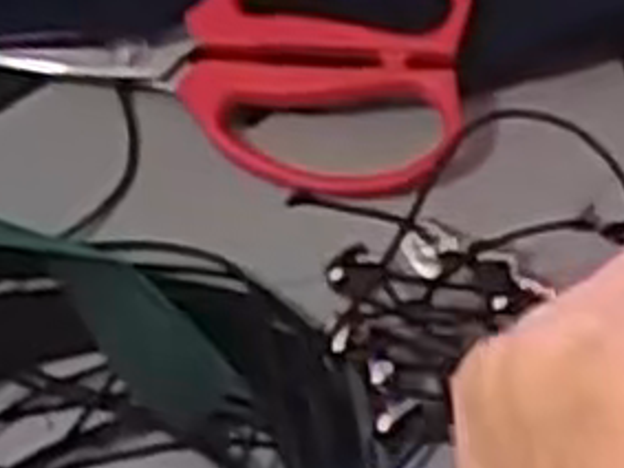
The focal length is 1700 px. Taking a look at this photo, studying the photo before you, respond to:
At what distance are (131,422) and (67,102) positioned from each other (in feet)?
0.426

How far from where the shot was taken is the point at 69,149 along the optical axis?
57.0 centimetres

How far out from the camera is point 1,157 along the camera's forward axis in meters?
0.568

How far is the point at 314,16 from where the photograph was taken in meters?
0.573

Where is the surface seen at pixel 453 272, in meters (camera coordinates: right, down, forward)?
(0.043, 0.012, 0.520)

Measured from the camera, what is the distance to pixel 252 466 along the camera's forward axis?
1.632ft

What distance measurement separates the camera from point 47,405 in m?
0.511

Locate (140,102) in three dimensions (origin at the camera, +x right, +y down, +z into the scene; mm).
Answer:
(-58, -44, 578)

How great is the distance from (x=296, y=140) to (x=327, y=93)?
0.019 m

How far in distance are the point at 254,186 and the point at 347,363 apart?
0.255ft

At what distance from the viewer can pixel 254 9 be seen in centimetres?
57.5

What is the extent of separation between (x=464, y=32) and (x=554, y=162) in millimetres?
71

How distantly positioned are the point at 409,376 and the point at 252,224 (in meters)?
0.082

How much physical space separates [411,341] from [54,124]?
0.151 metres

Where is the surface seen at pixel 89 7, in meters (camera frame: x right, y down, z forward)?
(-0.083, -0.084, 0.639)

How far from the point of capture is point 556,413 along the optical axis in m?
0.223

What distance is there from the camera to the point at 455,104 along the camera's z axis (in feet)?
1.843

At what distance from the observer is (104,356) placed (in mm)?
512
